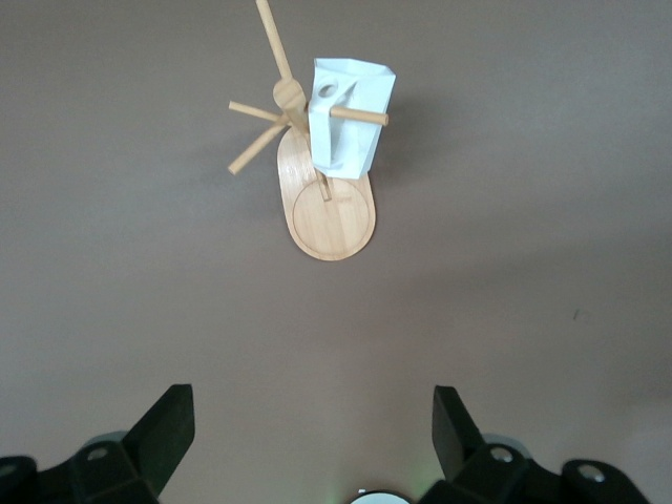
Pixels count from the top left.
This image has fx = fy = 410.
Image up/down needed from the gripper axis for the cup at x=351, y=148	Up
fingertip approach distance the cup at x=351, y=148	24.3 cm
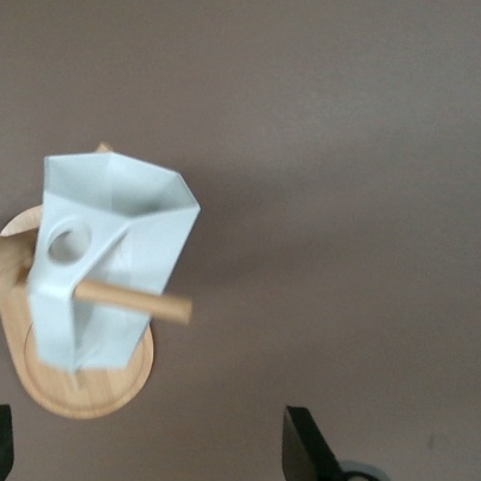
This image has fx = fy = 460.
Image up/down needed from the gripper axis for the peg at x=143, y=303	Up
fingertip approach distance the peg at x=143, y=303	3.2 cm
